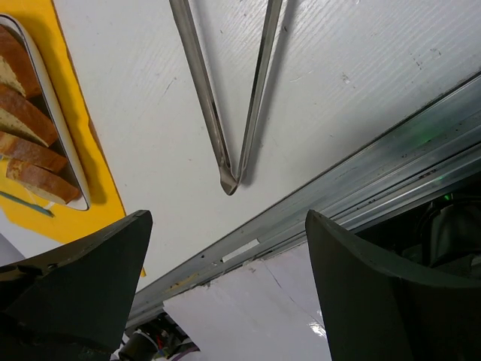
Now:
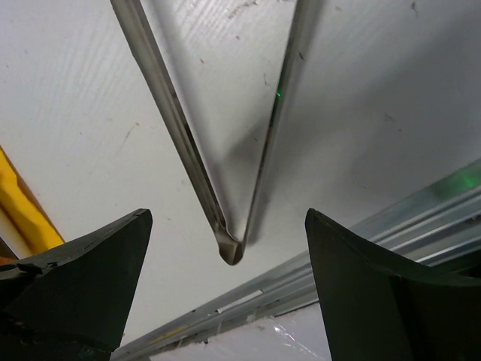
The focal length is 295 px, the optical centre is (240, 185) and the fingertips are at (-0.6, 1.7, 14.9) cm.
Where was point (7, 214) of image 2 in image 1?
[76, 149]
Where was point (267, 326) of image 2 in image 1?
[257, 268]
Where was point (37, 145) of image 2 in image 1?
[106, 94]
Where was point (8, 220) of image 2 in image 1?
[76, 154]
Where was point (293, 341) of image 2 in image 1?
[277, 286]
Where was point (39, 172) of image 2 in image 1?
[104, 116]
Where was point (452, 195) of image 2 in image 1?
[407, 152]
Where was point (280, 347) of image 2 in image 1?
[267, 292]
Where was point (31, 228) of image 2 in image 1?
[91, 163]
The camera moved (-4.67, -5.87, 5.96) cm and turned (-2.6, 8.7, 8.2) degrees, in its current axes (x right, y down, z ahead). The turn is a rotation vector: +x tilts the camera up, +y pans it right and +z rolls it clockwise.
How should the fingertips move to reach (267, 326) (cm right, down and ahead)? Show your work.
Same point in image 1: (257, 268)
Lens distortion: small
Corrected for the turn = (257, 268) rotated by (2.6, -8.7, -8.2) degrees = (223, 254)
Shift in y = 254 - 326 = -72 px
Pixels from centre = 254 - 185 = 69 px
Depth = (focal length * move down - pixels from centre * move ahead) / shift = (295 * (-5.87) - 69 * 5.96) / (-72) = (-1731.65 - 411.24) / (-72) = -2142.89 / (-72) = 29.8 cm
Right of the camera ~ 2.7 cm
Down from the camera ~ 14.4 cm
Offset = (right, down, depth) - fingertips = (2.7, 14.4, 29.8) - (-0.6, 1.7, 14.9) = (3.3, 12.7, 14.9) cm
Between the fingers? no
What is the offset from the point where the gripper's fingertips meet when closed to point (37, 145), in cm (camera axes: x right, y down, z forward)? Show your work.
Same point in image 1: (106, 94)
Lens distortion: small
Corrected for the turn = (106, 94) rotated by (2.6, -8.7, -8.2) degrees = (31, 96)
Shift in y = 96 - 145 = -49 px
Pixels from centre = 96 - 185 = -89 px
Depth = (focal length * move down - pixels from centre * move ahead) / shift = (295 * (-5.87) - (-89) * 5.96) / (-49) = (-1731.65 - (-530.44)) / (-49) = -1201.21 / (-49) = 24.5 cm
Right of the camera ~ -17.1 cm
Down from the camera ~ -3.3 cm
Offset = (right, down, depth) - fingertips = (-17.1, -3.3, 24.5) - (-0.6, 1.7, 14.9) = (-16.5, -5.0, 9.6) cm
Between the fingers? no
